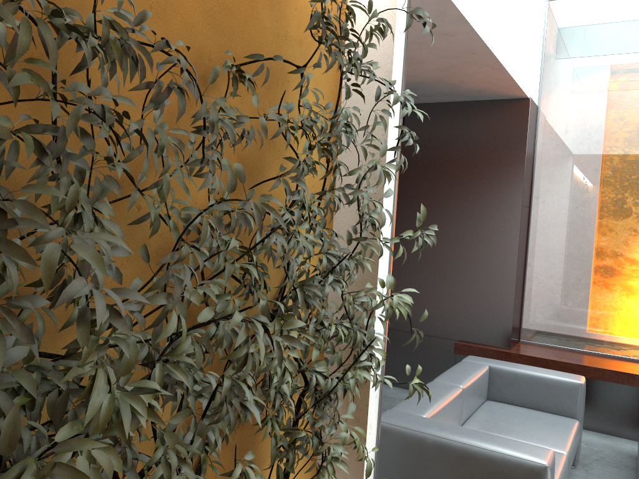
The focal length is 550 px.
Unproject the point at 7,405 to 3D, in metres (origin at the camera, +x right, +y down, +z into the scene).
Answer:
(-0.55, 0.29, 0.97)

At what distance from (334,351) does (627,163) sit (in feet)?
13.6

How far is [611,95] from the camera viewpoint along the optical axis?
529 cm

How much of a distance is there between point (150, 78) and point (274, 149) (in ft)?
2.14

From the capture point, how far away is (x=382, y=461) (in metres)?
2.98

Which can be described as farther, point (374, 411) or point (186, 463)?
point (374, 411)

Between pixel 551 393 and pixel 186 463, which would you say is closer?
pixel 186 463

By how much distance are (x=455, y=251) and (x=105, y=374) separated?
4.90 metres

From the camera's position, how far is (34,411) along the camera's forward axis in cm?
110

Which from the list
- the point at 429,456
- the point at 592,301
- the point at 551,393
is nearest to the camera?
the point at 429,456

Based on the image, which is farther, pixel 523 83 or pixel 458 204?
pixel 458 204

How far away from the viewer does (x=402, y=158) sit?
2368 millimetres

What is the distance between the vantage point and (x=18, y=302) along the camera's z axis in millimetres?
906

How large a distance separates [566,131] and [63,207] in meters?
5.34

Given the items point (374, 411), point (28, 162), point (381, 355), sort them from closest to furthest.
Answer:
point (28, 162) < point (381, 355) < point (374, 411)

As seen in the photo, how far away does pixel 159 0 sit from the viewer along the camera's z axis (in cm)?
162

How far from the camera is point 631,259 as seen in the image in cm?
520

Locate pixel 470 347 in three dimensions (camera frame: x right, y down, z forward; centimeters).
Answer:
(147, 105, 539)

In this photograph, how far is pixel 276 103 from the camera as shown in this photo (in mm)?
2156

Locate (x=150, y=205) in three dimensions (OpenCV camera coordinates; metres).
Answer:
(-0.43, -0.09, 1.42)

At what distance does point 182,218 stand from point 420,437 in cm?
199

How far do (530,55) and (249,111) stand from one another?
3.98 m

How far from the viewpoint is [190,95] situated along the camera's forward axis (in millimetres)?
1755
